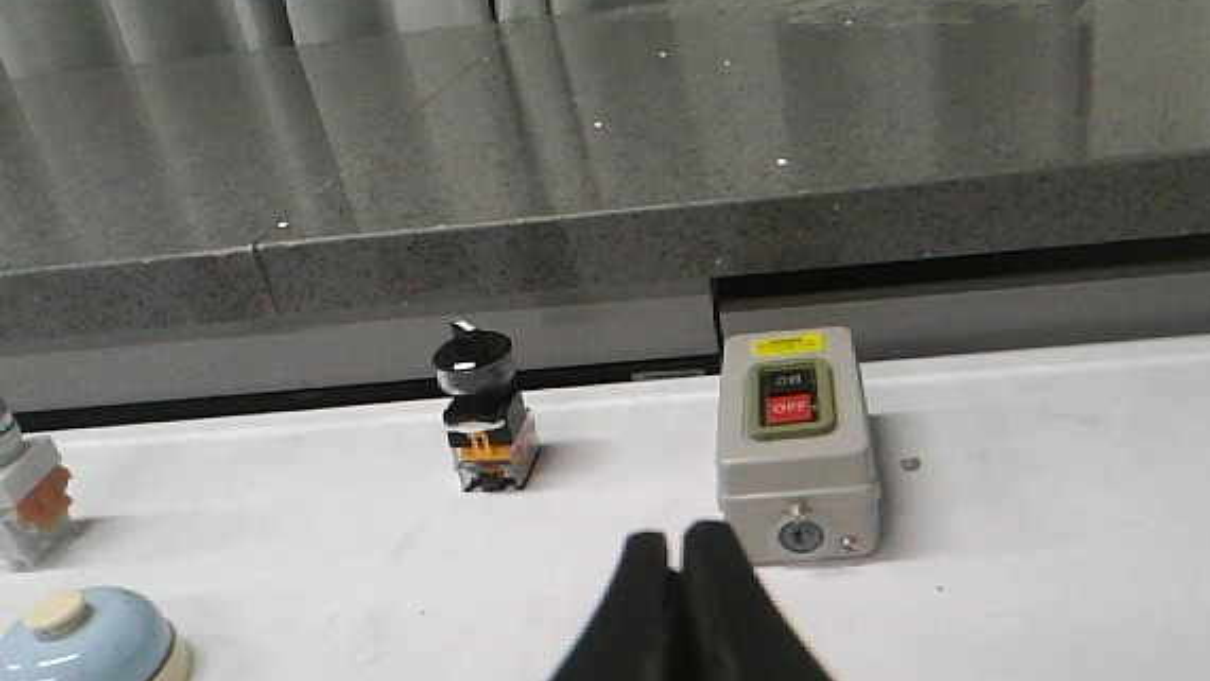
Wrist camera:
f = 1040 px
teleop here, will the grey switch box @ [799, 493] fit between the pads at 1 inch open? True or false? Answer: False
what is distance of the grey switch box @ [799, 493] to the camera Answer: 15.1 inches
